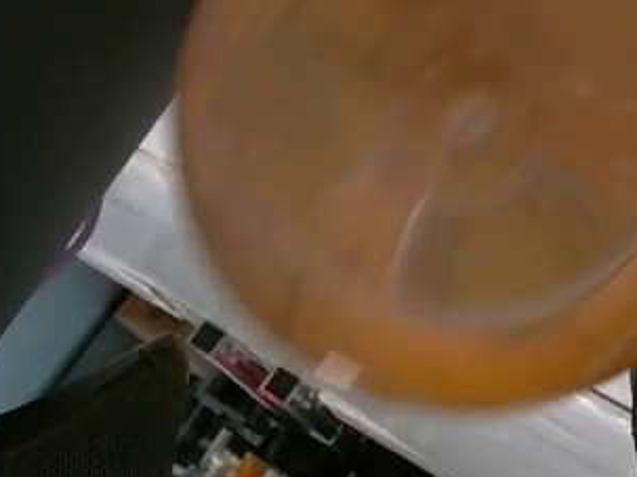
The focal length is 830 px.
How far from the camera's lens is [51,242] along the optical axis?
142mm

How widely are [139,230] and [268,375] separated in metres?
0.321

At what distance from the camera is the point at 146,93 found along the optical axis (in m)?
0.145

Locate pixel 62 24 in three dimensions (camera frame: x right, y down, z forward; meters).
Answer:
(-0.034, -0.029, 0.119)

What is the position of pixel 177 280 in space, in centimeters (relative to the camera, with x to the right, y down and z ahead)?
(-12.4, 3.8, 76.6)

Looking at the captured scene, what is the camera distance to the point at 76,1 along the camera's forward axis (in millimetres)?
119

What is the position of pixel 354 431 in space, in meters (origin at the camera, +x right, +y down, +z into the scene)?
(0.046, 0.242, 1.027)

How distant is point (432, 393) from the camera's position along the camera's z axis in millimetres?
104

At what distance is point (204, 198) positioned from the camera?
110 millimetres

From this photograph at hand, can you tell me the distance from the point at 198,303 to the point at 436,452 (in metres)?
0.275

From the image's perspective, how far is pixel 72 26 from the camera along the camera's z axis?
120 mm

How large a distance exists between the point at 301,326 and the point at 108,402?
0.031 metres

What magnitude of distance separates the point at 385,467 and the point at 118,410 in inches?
41.24

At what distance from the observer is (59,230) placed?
0.142 metres

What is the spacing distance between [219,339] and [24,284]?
0.795 metres

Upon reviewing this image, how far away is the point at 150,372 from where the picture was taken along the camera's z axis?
13.5 centimetres

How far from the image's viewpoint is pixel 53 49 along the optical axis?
0.120m
